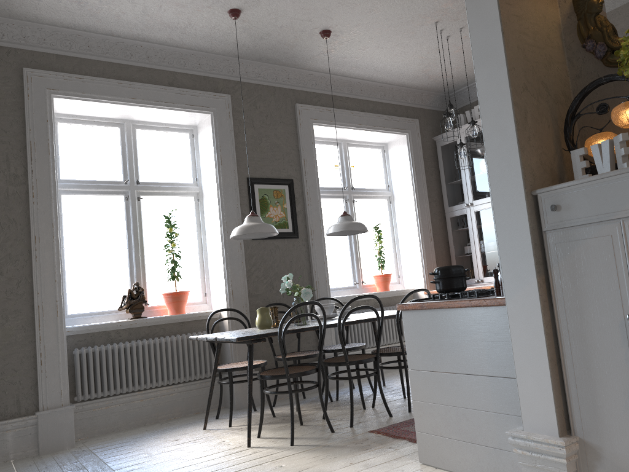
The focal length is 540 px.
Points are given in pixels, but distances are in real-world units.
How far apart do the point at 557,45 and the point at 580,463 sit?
185cm

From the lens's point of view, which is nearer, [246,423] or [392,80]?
[246,423]

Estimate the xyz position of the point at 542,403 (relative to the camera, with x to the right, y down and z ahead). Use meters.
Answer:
(0.84, 0.69, 2.23)

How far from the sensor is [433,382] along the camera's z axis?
2.81 m

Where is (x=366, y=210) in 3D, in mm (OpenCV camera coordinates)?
(586, -526, 11230)

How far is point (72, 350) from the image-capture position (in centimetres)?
444

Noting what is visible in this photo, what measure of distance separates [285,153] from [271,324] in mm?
2061

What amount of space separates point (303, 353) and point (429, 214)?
2597 millimetres

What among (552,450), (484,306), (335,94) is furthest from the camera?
(335,94)

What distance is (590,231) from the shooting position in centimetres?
209

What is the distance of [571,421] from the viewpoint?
2.17 metres

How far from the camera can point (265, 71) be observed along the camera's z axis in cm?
556

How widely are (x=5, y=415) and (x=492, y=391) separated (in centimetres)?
349

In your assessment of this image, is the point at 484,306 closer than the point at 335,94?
Yes

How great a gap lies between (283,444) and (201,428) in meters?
1.04

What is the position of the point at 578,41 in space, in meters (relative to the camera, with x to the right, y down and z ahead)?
(1.13, -0.91, 2.54)

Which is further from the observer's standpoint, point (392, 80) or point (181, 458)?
point (392, 80)

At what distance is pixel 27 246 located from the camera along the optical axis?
4178 mm

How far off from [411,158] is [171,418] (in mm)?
3921

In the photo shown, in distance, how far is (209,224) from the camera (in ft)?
17.4

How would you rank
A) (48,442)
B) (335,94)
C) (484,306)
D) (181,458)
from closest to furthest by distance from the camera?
(484,306) → (181,458) → (48,442) → (335,94)

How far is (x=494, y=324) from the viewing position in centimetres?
248

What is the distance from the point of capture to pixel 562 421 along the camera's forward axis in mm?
2187
